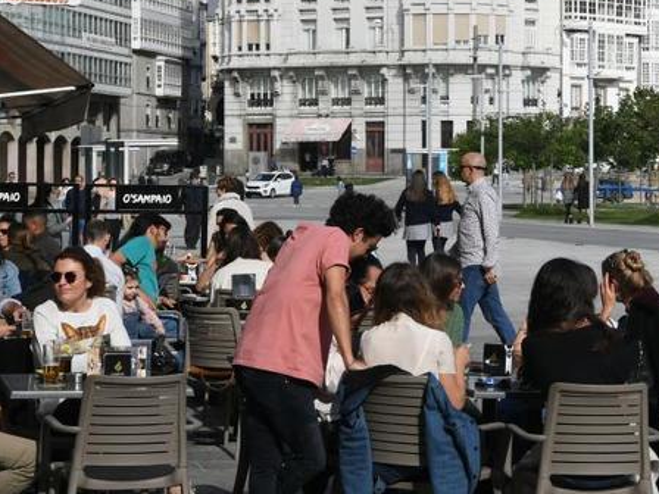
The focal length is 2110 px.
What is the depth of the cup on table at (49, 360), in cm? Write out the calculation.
Endpoints: (47, 342), (52, 385)
Physical size: about 22.3 cm
Apparent size = sqrt((52 - 47)^2 + (385 - 342)^2) = 43 px
Distance from the camera = focal length * physical size / apparent size = 2110 * 22.3 / 43 = 1094.3 cm
